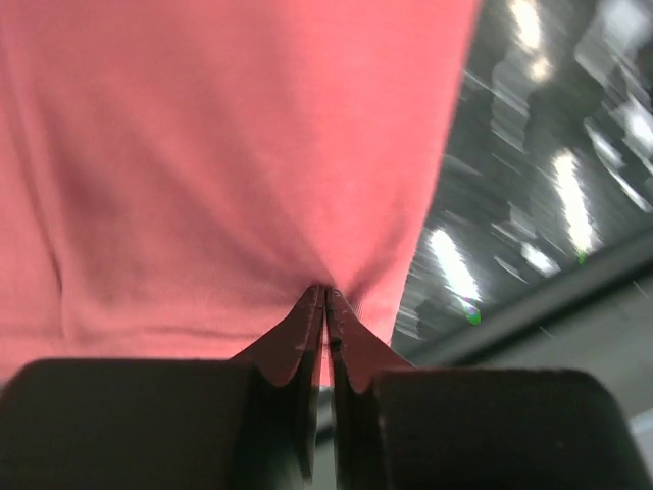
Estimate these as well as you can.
Q: From fingertips to the salmon t-shirt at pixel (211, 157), what's the distance, in centimetres?
A: 6.5 cm
